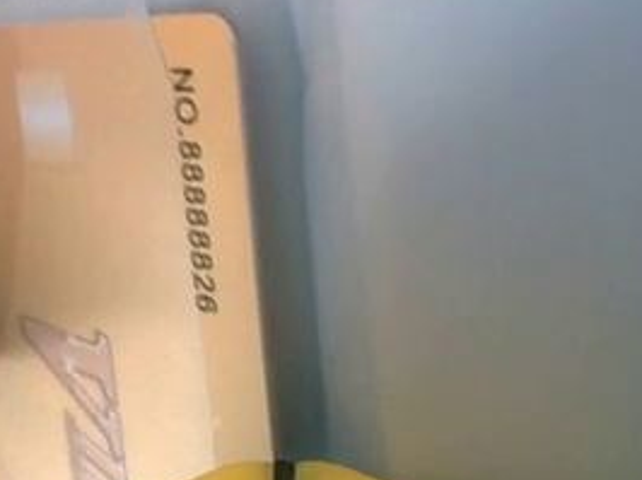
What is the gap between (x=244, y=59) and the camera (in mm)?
92

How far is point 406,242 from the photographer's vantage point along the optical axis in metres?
0.087

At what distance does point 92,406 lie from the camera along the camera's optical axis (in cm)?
11.5

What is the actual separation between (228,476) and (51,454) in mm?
44

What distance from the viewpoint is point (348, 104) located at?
87 mm

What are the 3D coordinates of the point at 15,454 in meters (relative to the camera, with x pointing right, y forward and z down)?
(-0.041, 0.127, 0.028)

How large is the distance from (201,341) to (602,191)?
4.6 centimetres

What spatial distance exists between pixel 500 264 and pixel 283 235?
23mm

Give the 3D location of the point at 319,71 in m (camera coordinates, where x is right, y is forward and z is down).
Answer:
(0.000, 0.088, -0.016)

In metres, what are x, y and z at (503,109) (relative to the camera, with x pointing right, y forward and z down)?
(0.015, 0.078, -0.011)

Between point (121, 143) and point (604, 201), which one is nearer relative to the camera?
point (604, 201)

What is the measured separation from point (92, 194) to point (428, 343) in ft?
0.140

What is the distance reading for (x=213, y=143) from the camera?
0.094 m

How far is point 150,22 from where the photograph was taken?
97 millimetres

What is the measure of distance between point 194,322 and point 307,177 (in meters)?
0.022

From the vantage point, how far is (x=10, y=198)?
117mm

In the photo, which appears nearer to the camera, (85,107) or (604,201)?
(604,201)

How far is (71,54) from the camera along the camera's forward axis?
0.104 m

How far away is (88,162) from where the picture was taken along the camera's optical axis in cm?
10.6

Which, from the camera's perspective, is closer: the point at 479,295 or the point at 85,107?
the point at 479,295
